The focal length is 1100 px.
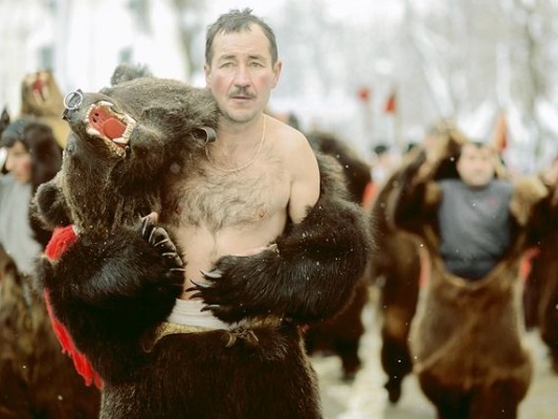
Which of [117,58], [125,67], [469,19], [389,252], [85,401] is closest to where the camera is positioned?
[125,67]

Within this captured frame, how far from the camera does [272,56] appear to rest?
3706 millimetres

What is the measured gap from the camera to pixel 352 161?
9056 millimetres

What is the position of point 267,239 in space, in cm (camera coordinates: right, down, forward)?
(-4, 10, 370)

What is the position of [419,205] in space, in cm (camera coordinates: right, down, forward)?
(89, -2, 695)

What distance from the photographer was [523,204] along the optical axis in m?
6.62

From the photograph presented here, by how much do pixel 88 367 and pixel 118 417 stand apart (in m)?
0.30

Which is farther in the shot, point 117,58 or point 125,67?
point 117,58

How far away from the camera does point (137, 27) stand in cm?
3471

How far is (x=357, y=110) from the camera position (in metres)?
56.4

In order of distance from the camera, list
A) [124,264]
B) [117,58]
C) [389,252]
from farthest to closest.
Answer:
[117,58] > [389,252] > [124,264]

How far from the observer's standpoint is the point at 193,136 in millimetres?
3597

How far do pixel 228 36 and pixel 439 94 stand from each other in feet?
138

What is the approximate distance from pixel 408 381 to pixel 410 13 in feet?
111

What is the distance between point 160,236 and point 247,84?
0.58m

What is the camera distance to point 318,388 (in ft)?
12.7

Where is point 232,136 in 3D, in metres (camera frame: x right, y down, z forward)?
(-0.16, -0.25, 3.70)

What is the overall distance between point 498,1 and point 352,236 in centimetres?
3213

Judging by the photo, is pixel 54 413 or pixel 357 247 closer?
pixel 357 247

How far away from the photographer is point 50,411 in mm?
5894

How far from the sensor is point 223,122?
369 cm

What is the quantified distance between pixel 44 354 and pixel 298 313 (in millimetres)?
2691

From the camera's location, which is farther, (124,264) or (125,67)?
(125,67)
